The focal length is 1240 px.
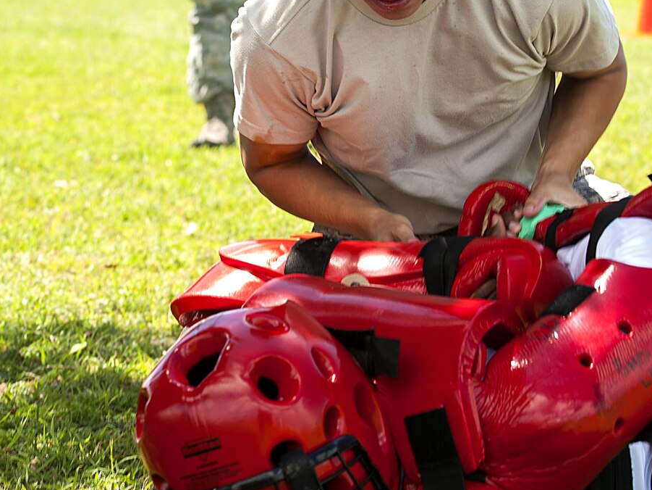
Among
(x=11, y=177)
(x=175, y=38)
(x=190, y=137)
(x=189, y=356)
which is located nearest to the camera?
(x=189, y=356)

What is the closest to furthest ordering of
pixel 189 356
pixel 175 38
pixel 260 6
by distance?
pixel 189 356 → pixel 260 6 → pixel 175 38

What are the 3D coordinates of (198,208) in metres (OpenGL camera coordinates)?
(-0.57, 0.16, -5.52)

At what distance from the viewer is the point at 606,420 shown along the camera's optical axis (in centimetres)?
218

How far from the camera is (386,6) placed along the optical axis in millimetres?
2880

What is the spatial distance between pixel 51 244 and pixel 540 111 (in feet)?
7.55

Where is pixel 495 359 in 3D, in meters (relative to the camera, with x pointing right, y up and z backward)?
(0.30, -0.21, -2.28)

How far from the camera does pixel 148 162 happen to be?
21.3 ft

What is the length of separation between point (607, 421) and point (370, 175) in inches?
48.4

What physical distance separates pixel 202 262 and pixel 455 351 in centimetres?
259

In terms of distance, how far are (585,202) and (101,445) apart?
136 centimetres

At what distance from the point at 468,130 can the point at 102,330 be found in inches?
55.8

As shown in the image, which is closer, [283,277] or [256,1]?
[283,277]

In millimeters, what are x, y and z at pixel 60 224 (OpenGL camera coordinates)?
(-1132, 87, -5209)

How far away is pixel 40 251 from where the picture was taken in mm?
4799

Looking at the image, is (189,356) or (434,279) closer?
(189,356)

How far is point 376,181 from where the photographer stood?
3266 millimetres

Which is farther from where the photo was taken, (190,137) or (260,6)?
(190,137)

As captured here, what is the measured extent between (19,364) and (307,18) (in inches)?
55.4

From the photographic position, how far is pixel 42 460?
3004mm

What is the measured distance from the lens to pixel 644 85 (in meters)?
9.61

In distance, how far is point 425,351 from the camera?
2.26m

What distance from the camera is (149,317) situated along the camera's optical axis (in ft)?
13.4
